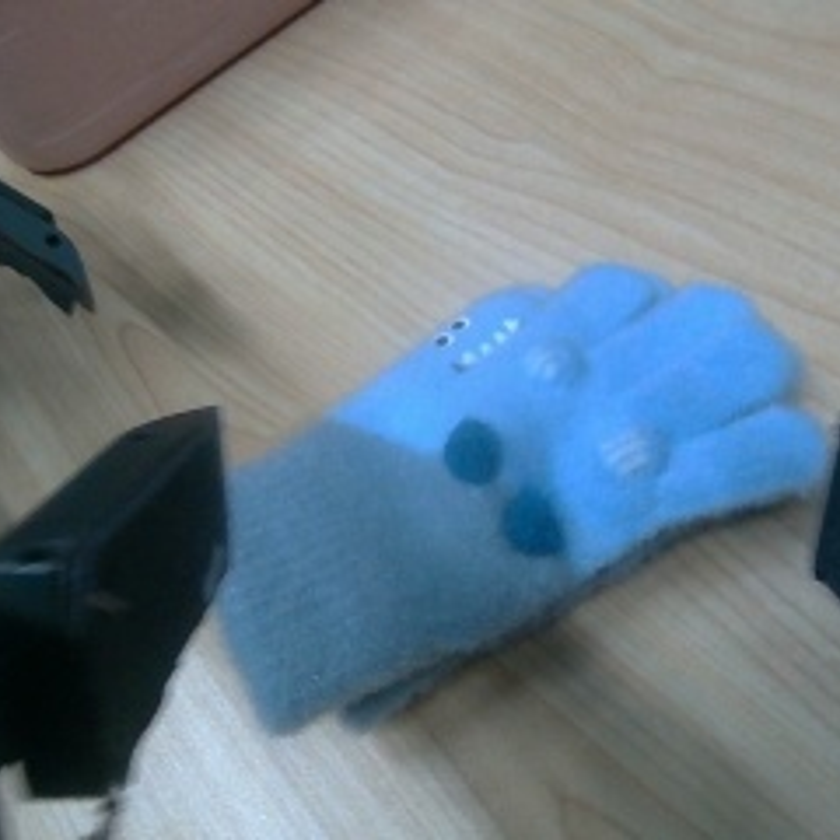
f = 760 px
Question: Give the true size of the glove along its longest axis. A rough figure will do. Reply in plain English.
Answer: Tip to tip, the glove measures about 130 millimetres.

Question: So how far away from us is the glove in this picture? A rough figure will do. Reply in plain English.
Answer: The camera depth at the glove is 159 millimetres.

